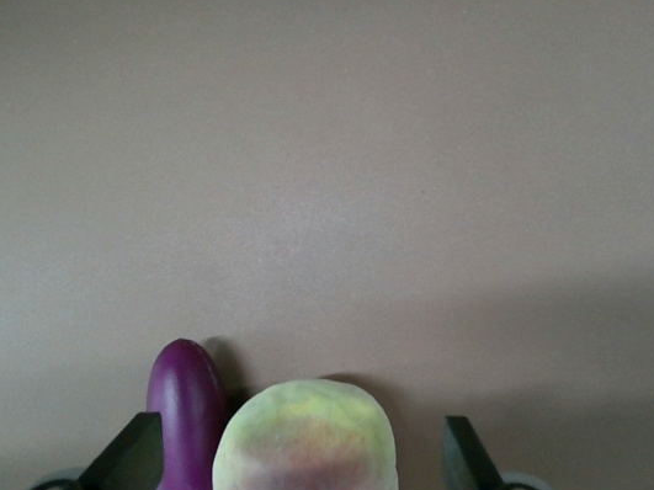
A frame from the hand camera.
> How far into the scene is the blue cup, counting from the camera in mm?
I can't see the blue cup here.
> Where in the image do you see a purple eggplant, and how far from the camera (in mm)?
(187, 431), 206 mm
